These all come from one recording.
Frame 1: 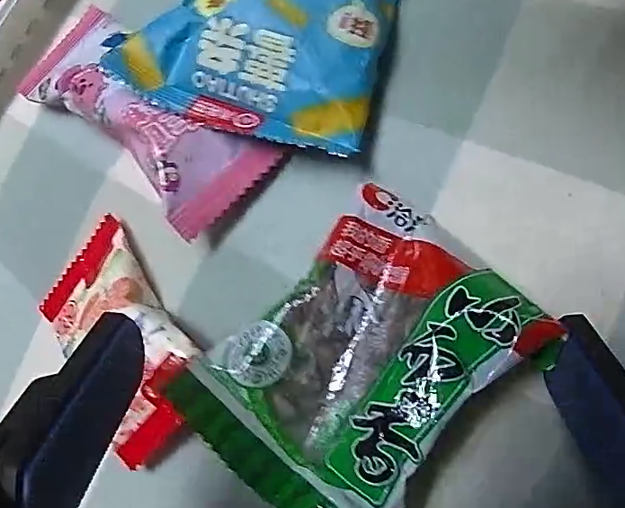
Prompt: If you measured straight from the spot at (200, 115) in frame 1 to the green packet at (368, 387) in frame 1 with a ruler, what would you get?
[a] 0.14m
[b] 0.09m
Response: b

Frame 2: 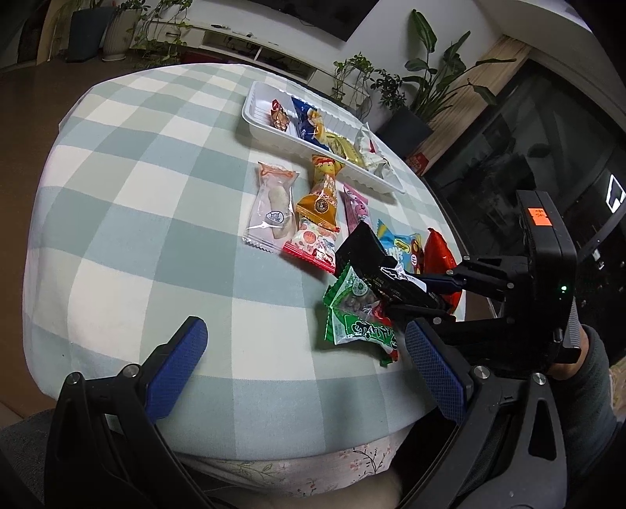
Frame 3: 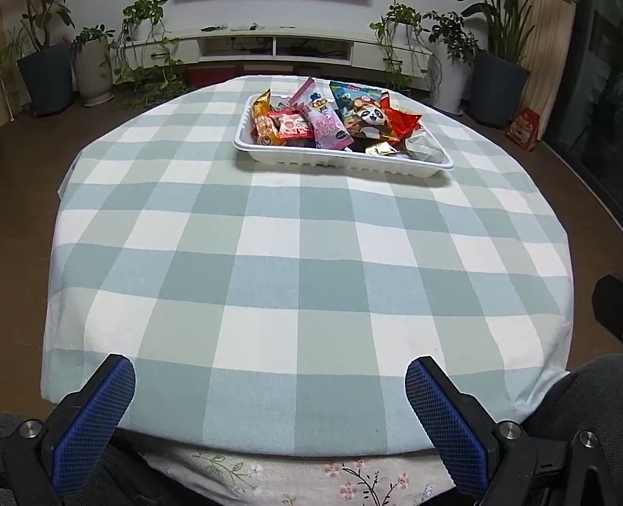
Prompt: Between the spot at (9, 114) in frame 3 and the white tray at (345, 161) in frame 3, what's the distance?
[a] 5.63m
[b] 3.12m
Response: b

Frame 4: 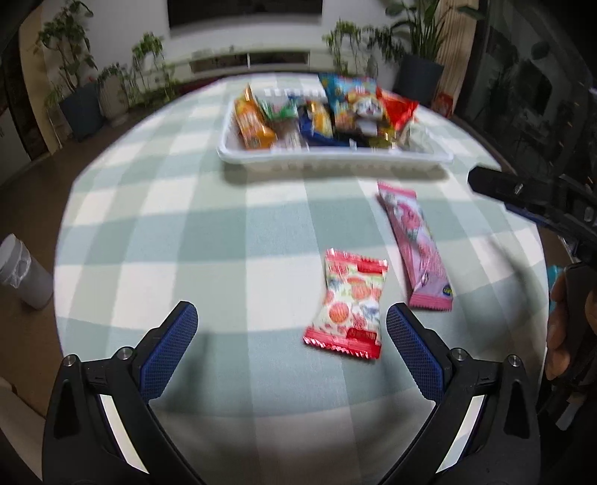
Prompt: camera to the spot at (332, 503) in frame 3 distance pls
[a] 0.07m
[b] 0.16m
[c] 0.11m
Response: b

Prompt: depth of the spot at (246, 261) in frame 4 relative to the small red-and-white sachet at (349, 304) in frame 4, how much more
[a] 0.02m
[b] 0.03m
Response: b

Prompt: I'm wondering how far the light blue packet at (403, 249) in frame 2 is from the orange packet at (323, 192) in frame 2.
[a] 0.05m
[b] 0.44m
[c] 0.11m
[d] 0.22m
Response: c

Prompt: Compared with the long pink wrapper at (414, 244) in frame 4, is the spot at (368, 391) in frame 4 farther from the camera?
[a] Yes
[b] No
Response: b

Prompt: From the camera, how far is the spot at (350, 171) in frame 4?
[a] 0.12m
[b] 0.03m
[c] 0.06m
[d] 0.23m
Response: d

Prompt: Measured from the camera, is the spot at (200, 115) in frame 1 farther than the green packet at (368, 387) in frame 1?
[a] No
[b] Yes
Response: b

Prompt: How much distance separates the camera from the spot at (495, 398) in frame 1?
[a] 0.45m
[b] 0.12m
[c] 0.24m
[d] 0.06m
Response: b

